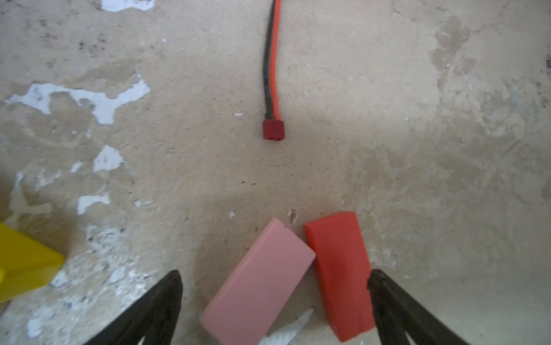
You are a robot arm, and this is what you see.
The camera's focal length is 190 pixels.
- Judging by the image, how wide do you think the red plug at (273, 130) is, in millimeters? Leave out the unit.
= 13
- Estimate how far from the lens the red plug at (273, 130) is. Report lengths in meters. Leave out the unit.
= 0.120
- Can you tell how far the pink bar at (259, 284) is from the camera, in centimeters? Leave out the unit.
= 10.0
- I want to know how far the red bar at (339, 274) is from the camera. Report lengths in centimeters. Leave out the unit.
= 10.8
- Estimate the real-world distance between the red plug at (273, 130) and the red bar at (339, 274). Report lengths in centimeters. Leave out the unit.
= 8.7
